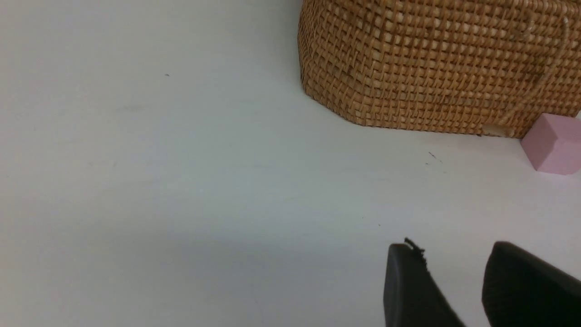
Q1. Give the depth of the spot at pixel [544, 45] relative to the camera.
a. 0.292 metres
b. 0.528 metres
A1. a

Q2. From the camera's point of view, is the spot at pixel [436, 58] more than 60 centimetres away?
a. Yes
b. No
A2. b

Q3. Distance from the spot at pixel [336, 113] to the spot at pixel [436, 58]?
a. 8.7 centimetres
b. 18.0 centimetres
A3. a

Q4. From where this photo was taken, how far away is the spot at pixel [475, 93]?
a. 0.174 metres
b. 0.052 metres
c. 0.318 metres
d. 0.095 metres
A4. c

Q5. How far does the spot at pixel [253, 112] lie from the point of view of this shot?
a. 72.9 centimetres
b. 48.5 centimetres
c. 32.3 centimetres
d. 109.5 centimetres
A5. c

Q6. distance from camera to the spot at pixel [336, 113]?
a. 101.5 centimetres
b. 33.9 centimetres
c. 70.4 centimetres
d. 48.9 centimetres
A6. b

